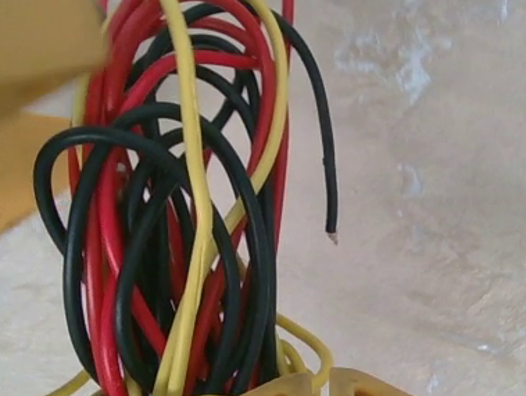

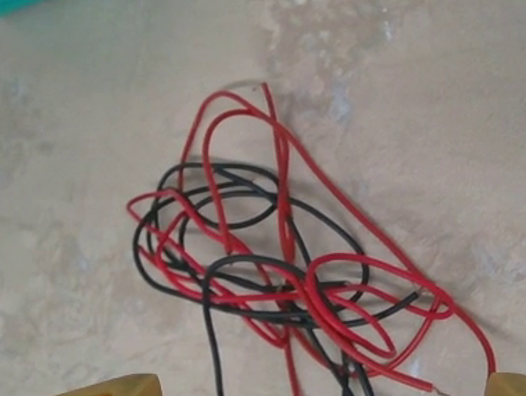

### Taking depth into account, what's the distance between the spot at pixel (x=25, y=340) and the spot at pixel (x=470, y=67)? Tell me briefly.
Roughly 14.6 inches in a straight line.

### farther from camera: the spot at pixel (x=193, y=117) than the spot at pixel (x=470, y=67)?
Yes

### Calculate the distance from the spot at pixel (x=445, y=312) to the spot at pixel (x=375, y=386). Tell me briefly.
roughly 2.0 inches

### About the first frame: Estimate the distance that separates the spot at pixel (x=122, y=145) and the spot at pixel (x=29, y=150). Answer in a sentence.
I get 3.0 inches.

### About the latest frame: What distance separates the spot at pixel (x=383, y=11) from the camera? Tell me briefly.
10.6 inches.

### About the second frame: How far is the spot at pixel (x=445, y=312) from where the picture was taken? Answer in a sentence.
It's 9.1 inches away.

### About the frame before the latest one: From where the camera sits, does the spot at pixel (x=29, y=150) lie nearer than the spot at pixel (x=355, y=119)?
Yes

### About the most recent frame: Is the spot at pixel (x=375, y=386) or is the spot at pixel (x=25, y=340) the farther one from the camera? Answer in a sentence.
The spot at pixel (x=25, y=340) is further away.

